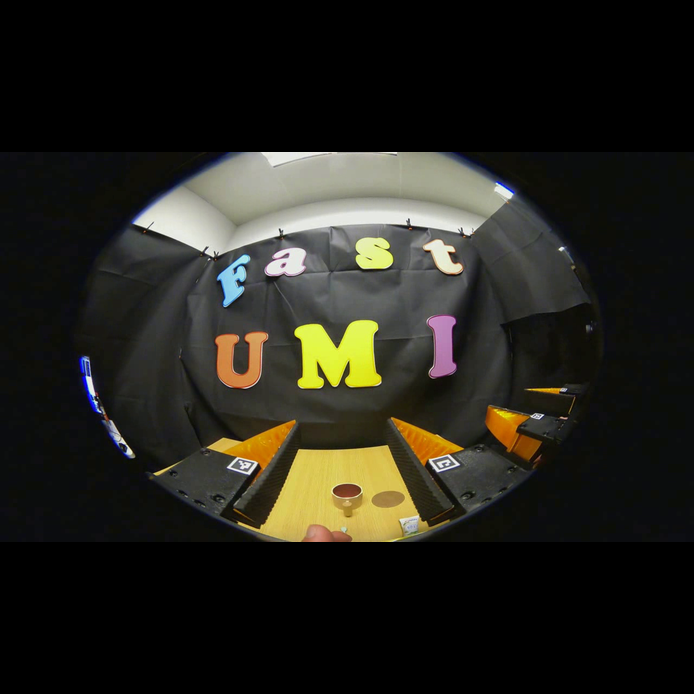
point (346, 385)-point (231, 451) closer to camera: point (231, 451)
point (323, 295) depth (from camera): 66.3 centimetres
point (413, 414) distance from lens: 63.4 centimetres
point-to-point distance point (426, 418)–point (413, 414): 7.6 centimetres
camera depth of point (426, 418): 63.9 centimetres
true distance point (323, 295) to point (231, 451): 67.5 centimetres
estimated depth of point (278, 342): 65.4 centimetres
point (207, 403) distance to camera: 56.0 centimetres
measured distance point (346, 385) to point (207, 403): 63.6 centimetres
